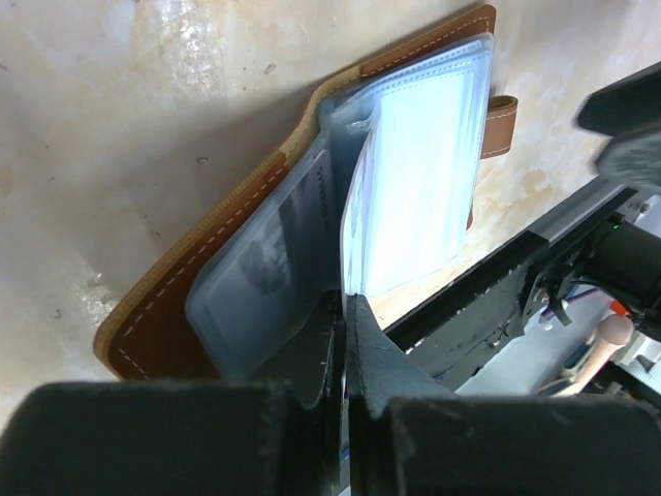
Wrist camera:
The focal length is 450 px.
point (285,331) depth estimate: 13.0 cm
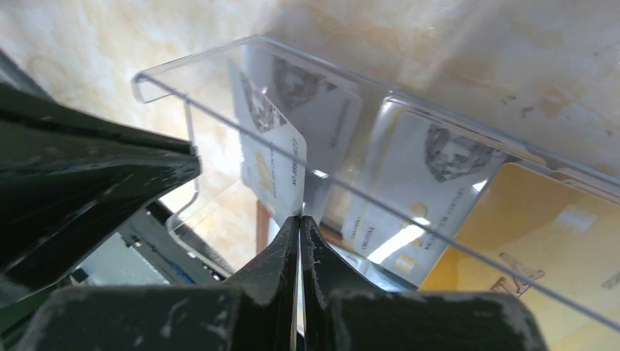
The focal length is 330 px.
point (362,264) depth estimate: 18.4 cm
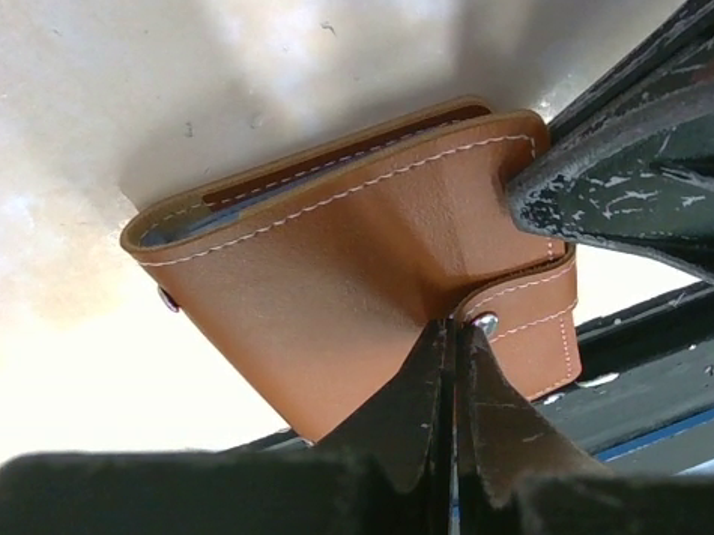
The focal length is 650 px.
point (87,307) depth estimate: 14.7 cm
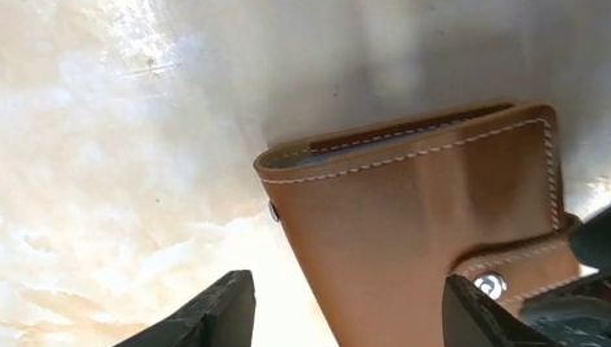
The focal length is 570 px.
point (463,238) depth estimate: 15.6 cm
